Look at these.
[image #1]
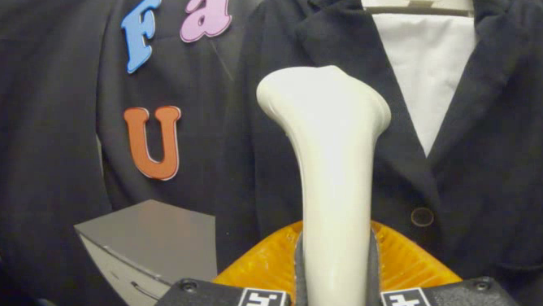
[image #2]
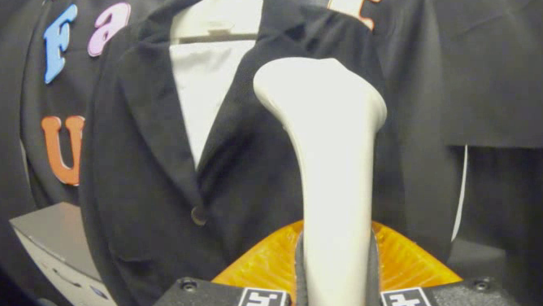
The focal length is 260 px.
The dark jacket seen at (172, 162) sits 26.9cm from the camera.
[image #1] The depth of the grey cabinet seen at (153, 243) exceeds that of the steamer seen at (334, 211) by 39.2cm.
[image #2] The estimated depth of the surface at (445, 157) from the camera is 67.6cm.
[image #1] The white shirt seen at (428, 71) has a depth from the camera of 19.8cm.
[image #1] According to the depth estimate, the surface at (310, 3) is 23.7cm from the camera.
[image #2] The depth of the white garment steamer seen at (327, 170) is 11.8cm.
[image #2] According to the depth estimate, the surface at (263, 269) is 10.1cm from the camera.
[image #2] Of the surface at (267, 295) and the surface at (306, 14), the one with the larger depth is the surface at (306, 14).
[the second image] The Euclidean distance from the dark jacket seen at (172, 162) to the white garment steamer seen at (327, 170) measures 20.2cm.
